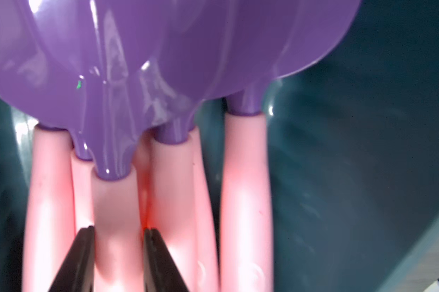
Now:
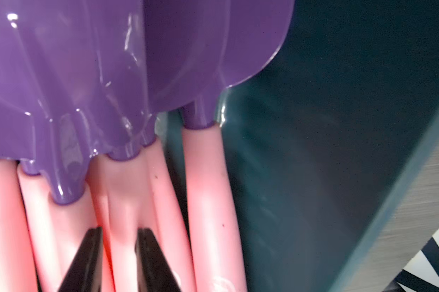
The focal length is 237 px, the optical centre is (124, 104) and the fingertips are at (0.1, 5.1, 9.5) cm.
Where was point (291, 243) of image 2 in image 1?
[333, 241]
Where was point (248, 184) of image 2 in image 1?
[287, 181]
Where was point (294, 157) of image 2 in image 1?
[346, 154]
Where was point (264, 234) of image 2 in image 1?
[301, 231]
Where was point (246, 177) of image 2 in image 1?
[286, 174]
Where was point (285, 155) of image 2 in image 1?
[335, 151]
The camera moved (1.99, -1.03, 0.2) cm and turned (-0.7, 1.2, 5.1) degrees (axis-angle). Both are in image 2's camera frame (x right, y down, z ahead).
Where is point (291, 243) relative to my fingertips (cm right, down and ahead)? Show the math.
In image 1: (333, 241)
Lens distortion: small
With the camera's turn undone = (333, 241) rotated by (0.7, -1.2, -5.1) degrees = (334, 216)
Disparity in x = 334 - 291 = 43 px
Pixels from centre = 334 - 124 = 210 px
Depth = (focal length * move right - pixels from centre * move ahead) / disparity = (237 * 1.99 - 210 * 0.2) / 43 = (471.63 - 42) / 43 = 429.63 / 43 = 10.0 cm
Right of the camera ~ 7.1 cm
Down from the camera ~ 5.5 cm
Offset = (right, down, depth) - fingertips = (7.1, 5.5, 10.0) - (0.1, 5.1, 9.5) = (7.0, 0.4, 0.5) cm
Between the fingers? no
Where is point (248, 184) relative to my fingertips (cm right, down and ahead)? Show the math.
In image 1: (287, 181)
Lens distortion: small
With the camera's turn undone = (287, 181) rotated by (0.7, -1.2, -5.1) degrees = (285, 162)
Disparity in x = 285 - 248 = 37 px
Pixels from centre = 285 - 124 = 161 px
Depth = (focal length * move right - pixels from centre * move ahead) / disparity = (237 * 1.99 - 161 * 0.2) / 37 = (471.63 - 32.2) / 37 = 439.43 / 37 = 11.9 cm
Right of the camera ~ 6.2 cm
Down from the camera ~ 3.7 cm
Offset = (right, down, depth) - fingertips = (6.2, 3.7, 11.9) - (0.1, 5.1, 9.5) = (6.1, -1.4, 2.4) cm
Between the fingers? no
